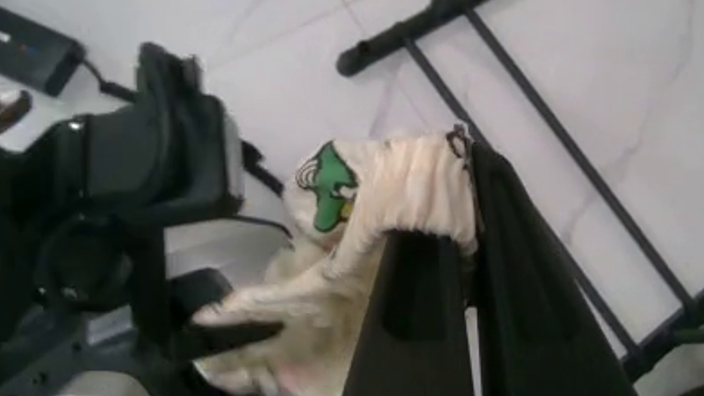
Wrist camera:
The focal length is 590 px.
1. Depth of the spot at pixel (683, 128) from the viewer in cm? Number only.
109.2
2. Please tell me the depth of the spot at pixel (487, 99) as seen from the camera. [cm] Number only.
106.9
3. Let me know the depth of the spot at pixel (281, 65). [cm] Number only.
104.6
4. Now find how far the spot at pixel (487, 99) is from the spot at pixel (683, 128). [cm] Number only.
40.7
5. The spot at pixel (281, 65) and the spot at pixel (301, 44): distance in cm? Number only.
5.7
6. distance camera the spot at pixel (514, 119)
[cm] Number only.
106.5
